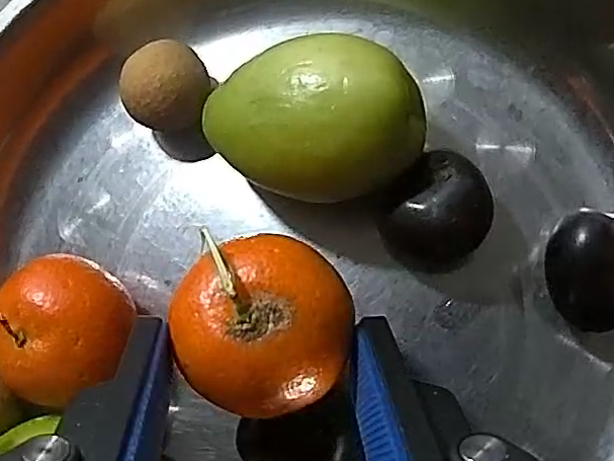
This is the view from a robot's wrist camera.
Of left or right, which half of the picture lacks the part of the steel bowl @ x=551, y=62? Left
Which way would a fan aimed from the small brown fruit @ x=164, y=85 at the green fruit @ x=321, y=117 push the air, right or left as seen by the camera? Right
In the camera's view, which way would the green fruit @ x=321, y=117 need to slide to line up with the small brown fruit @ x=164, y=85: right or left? Left
